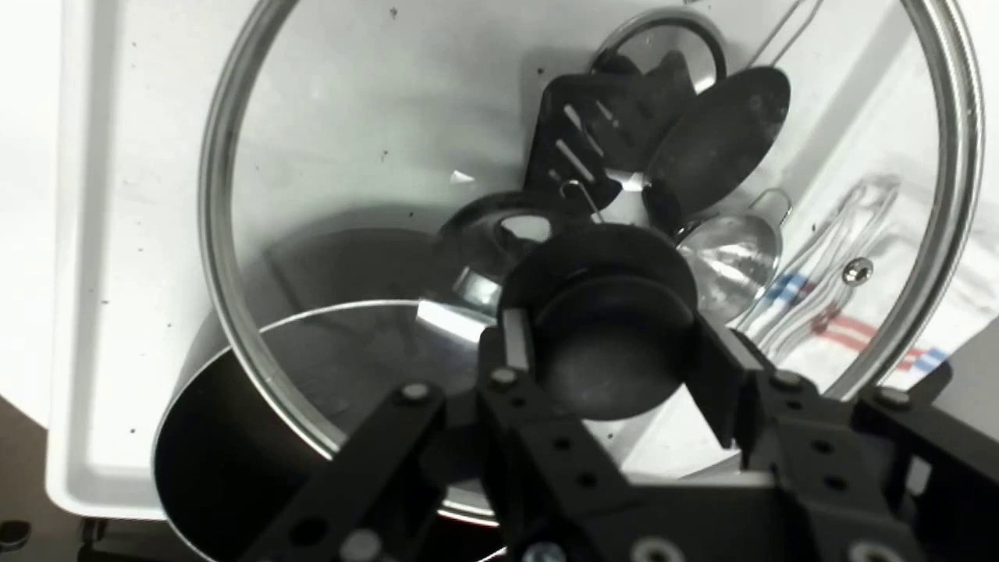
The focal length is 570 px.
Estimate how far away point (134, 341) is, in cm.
38.3
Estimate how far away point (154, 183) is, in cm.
33.1
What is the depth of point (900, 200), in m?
0.437
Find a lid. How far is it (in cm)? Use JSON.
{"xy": [442, 122], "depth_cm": 34.3}
